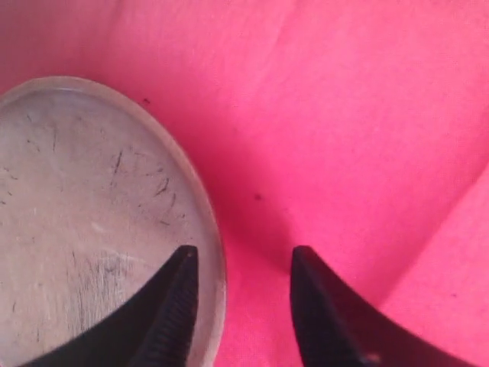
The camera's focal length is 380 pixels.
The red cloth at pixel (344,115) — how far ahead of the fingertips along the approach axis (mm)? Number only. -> 18
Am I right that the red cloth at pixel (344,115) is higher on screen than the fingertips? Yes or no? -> Yes.
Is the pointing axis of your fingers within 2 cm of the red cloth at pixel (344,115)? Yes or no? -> No.
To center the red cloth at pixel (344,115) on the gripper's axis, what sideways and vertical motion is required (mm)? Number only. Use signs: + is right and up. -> (31, 47)
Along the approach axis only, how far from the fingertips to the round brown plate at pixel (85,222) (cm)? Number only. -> 4.2
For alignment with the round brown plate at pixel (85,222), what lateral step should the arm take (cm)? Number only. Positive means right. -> -6.8
